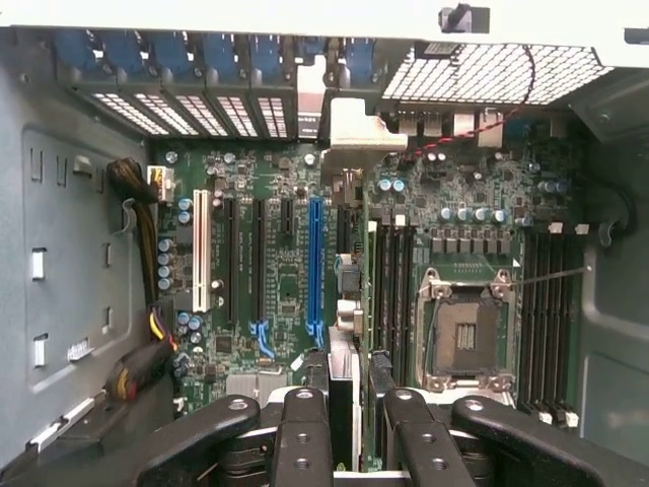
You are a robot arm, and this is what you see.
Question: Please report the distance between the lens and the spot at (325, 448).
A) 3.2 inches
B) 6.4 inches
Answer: A) 3.2 inches

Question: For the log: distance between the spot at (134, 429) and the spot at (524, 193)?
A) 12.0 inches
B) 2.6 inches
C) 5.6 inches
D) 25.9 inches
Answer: A) 12.0 inches

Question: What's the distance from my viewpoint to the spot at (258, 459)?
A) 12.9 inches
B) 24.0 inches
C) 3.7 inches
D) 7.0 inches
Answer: C) 3.7 inches

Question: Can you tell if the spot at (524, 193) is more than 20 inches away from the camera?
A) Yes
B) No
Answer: B) No

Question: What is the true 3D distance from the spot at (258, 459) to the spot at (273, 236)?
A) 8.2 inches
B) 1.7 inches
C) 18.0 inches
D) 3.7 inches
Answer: A) 8.2 inches

